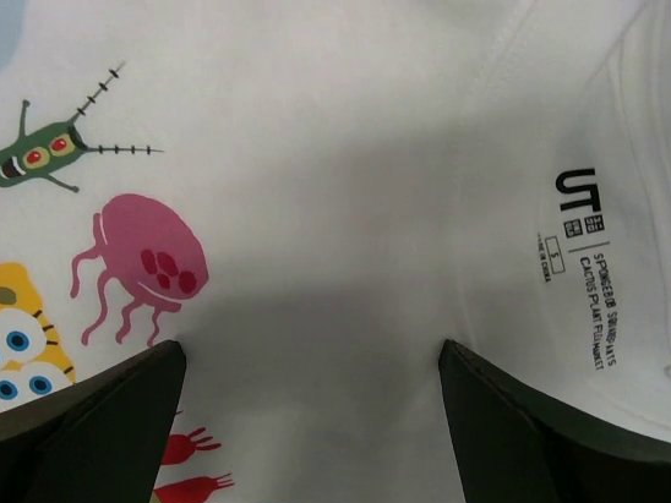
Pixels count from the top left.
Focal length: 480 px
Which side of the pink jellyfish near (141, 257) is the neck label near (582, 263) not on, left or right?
left
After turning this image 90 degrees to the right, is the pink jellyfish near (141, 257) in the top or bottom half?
top
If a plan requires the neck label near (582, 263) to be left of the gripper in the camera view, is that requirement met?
no
